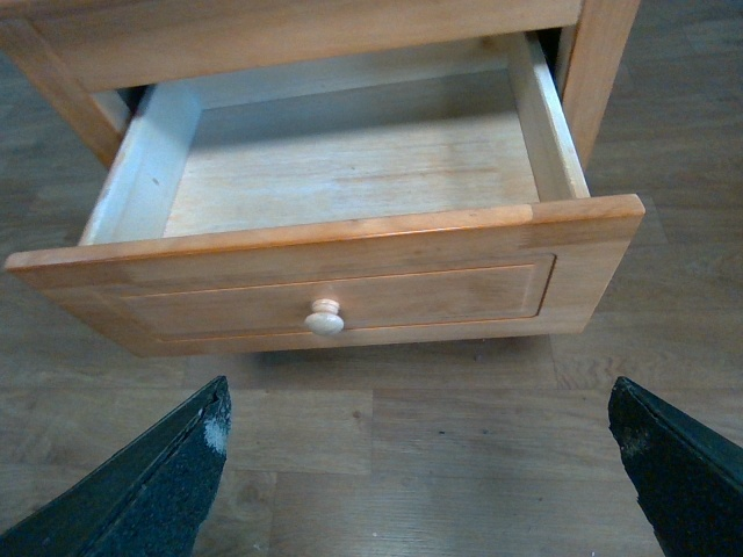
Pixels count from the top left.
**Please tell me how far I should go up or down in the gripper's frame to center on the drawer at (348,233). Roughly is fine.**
The gripper should go 0.03 meters down.

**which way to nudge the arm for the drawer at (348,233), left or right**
Looks like left.

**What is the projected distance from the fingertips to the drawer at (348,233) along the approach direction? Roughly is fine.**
Around 0.15 meters to go.

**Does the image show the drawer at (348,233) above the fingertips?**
Yes.

